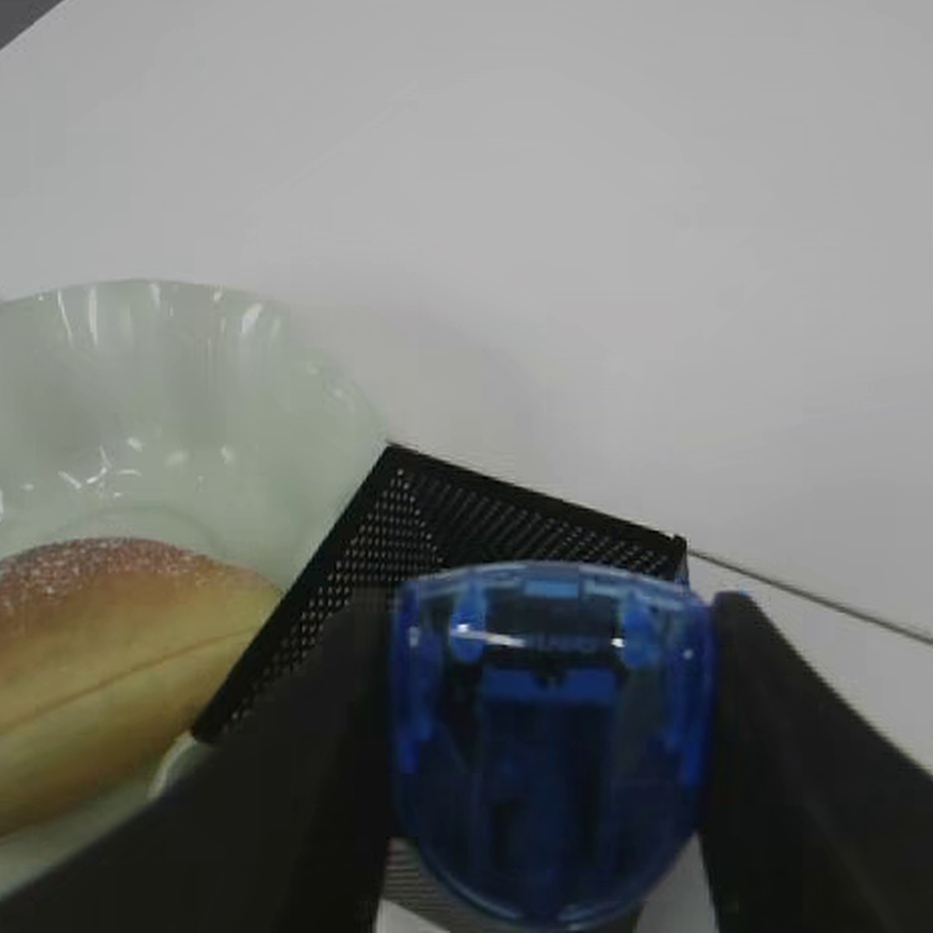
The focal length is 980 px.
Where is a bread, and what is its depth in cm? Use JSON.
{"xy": [57, 663], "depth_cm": 25.7}
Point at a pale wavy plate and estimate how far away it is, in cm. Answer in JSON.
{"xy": [129, 373], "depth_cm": 36.0}
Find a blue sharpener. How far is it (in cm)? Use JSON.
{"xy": [551, 741], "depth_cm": 10.5}
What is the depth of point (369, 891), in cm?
9.7
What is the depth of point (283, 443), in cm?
34.1
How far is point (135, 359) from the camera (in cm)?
35.8
